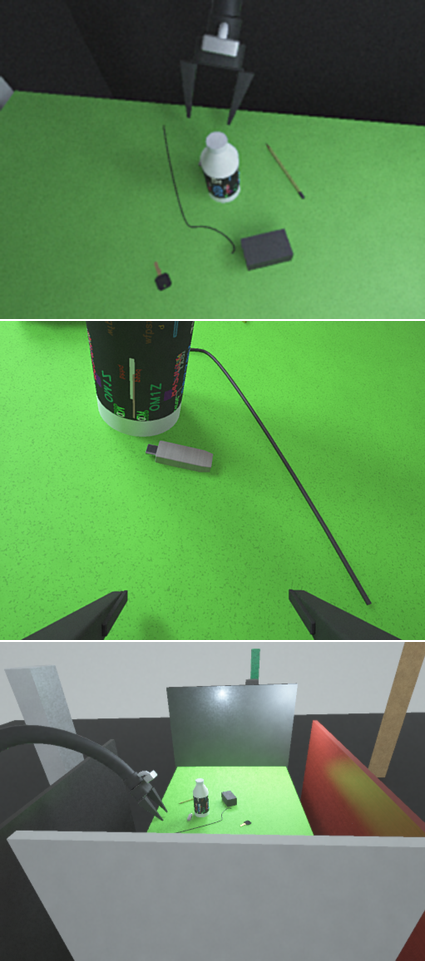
In the real scene, the plug near <180, 456> and pixel <35, 539> are separated by 4 inches, point to point.
The z-distance from the camera to the plug near <180, 456> is 8 inches.
From where the picture was taken, pixel <23, 477> is about 7 inches away.
The z-distance from the camera to pixel <83, 446> is 7 inches.
The distance from the camera to pixel <180, 527> is 7 inches.
The distance between the camera and pixel <341, 378> comes out to 12 inches.
The z-distance from the camera to pixel <207, 356> is 11 inches.
In camera coordinates, pixel <35, 539> has a depth of 6 inches.
